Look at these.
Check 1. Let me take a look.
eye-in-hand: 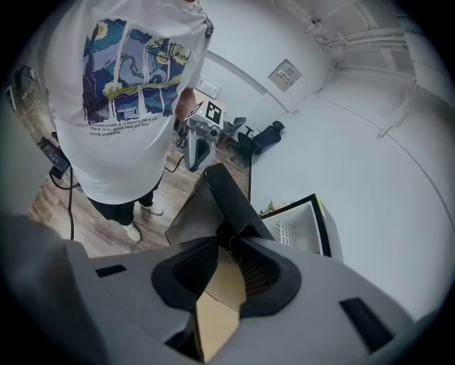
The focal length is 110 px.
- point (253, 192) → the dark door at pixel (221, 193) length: 1.89 m
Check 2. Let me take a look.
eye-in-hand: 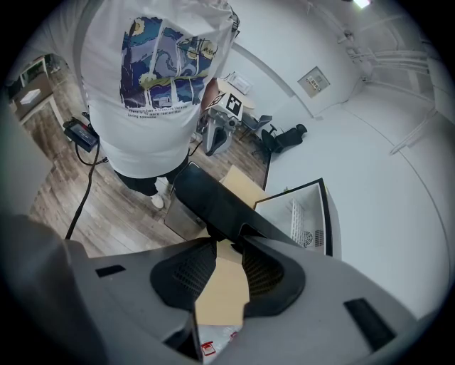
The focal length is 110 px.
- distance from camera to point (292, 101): 1.78 m
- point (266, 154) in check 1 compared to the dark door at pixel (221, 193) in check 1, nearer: the dark door at pixel (221, 193) in check 1
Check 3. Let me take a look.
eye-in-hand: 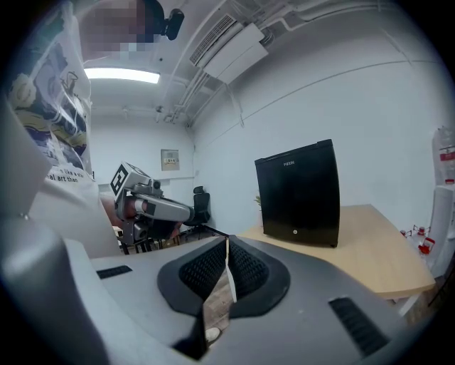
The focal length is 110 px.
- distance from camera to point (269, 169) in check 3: 0.56 m
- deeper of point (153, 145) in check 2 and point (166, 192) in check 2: point (166, 192) in check 2
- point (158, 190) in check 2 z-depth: 1.11 m
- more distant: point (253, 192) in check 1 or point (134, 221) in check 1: point (253, 192) in check 1
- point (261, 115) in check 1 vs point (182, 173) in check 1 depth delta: 0.64 m
